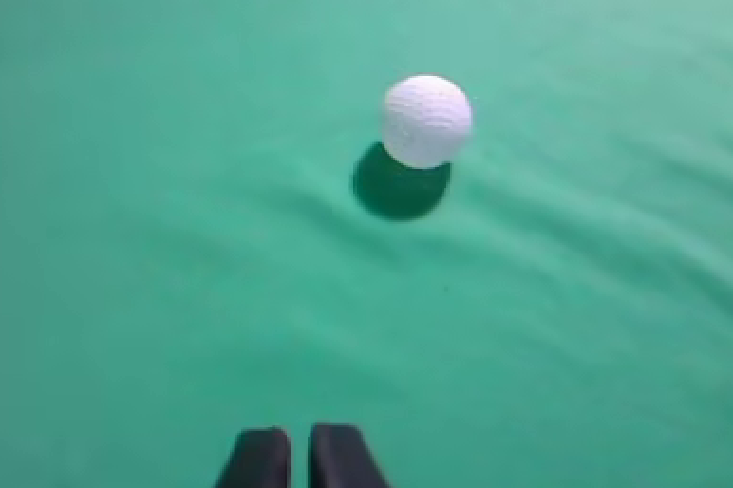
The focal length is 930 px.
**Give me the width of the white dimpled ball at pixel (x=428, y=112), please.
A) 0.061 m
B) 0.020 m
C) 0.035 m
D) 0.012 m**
C) 0.035 m

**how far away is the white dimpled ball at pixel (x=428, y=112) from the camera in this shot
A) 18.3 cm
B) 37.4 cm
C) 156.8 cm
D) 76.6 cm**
B) 37.4 cm

